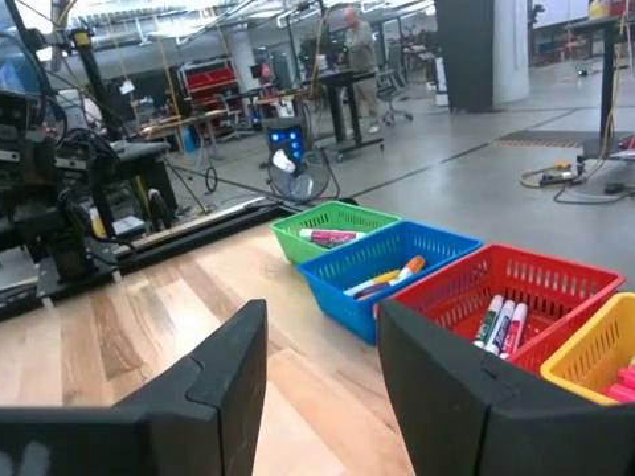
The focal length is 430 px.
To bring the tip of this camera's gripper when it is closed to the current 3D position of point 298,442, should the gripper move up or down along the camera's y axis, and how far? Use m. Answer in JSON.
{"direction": "down", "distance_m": 0.128}

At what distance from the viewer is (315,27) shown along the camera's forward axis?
443.9cm

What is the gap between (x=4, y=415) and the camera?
0.033m

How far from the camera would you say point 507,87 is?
5278 mm

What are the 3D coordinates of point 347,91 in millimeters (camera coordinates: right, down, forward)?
(305, -1548, 4601)

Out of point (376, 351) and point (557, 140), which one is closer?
point (376, 351)

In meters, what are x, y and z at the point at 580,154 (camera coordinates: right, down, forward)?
(2.032, -0.653, 3.508)

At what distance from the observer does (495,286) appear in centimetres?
42.1

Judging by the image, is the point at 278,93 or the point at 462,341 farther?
the point at 278,93

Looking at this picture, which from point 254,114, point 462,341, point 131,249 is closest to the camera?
point 462,341

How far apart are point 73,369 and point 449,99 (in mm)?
5729

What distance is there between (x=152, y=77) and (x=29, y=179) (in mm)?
4448

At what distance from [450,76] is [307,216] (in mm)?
5437

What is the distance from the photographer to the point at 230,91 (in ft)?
14.994

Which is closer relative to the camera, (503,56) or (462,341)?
(462,341)

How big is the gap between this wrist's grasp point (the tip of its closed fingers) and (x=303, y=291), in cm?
41.5

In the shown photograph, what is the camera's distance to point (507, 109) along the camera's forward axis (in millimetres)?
5451

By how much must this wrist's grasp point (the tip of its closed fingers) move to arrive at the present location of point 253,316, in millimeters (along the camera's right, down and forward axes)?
(-15, -2, -16)

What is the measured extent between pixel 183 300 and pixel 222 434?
522 mm

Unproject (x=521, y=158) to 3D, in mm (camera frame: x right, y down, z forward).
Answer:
(1717, -676, 3779)

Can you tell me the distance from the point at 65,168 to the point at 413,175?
3676mm

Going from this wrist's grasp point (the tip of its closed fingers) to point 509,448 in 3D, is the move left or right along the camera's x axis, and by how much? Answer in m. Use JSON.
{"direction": "right", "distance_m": 0.023}

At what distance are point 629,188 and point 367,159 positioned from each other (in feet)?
7.698

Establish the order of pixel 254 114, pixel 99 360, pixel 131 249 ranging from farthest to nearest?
pixel 254 114 > pixel 131 249 > pixel 99 360

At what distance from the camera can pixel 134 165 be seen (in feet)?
3.584

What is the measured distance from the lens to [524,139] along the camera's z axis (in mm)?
4279

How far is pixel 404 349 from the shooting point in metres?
0.088
